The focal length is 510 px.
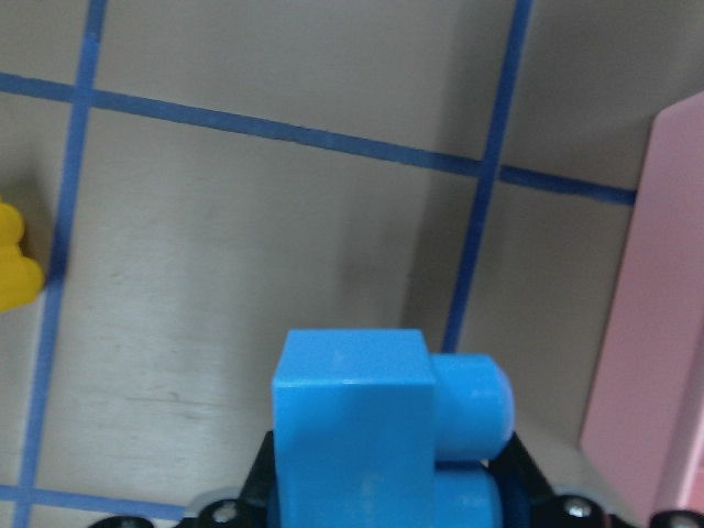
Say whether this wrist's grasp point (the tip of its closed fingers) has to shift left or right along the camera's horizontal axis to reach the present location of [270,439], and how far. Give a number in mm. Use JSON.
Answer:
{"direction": "left", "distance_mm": 36}

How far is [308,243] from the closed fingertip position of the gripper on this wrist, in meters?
0.17

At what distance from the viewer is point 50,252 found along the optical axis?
0.30 meters

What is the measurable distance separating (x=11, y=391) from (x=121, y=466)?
0.08m

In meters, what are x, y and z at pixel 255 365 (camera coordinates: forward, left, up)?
(0.312, 0.061, -0.061)

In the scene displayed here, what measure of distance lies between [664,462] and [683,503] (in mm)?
21

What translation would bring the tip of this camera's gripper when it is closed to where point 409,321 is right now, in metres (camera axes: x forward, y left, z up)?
(0.155, -0.021, 0.023)

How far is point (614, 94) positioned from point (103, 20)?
0.30 m

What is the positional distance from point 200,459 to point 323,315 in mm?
118

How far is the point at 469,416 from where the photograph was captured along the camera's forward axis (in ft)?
0.44

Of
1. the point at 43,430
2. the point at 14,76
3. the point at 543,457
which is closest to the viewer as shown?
the point at 14,76

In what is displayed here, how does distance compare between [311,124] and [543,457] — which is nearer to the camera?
[311,124]

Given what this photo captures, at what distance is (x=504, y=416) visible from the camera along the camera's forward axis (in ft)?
0.45

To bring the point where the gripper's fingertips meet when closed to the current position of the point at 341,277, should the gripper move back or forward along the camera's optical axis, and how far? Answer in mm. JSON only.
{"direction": "forward", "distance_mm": 150}

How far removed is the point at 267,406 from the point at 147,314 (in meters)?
0.09

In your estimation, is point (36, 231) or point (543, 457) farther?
point (543, 457)

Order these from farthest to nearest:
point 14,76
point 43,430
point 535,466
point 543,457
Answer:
point 543,457
point 43,430
point 14,76
point 535,466

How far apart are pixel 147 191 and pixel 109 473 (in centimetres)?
17.4

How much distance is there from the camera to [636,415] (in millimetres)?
280

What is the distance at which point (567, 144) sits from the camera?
0.31 m

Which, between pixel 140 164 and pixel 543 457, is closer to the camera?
pixel 140 164

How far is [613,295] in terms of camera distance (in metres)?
0.32

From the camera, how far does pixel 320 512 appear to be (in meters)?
0.13

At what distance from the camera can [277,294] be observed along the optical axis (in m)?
0.31

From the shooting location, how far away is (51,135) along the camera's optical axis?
11.42 inches

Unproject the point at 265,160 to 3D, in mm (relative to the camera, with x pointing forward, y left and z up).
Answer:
(299, 52, 62)

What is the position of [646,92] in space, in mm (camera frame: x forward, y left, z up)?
(311, -178, 106)
